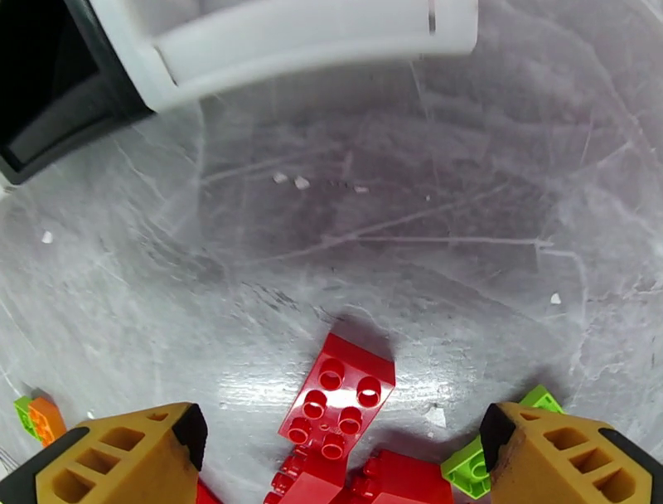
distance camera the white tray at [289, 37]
It's about 0.093 m away.
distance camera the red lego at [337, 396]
It's about 0.128 m away.
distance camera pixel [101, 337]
It's about 0.164 m away.
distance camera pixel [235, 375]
It's about 0.154 m away.
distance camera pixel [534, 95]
It's about 0.119 m away.
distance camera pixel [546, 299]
It's about 0.131 m away.
